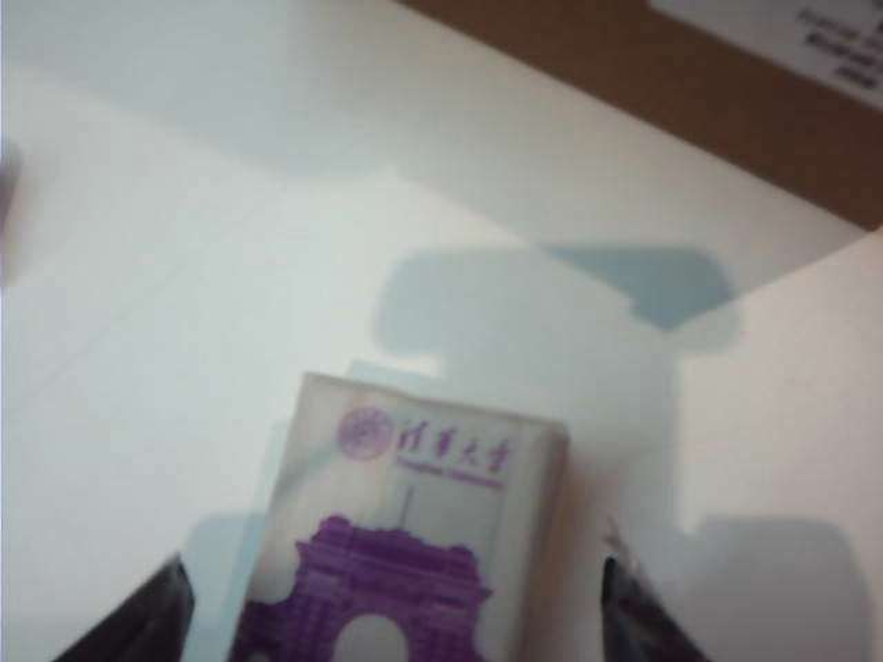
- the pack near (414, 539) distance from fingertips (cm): 1.4
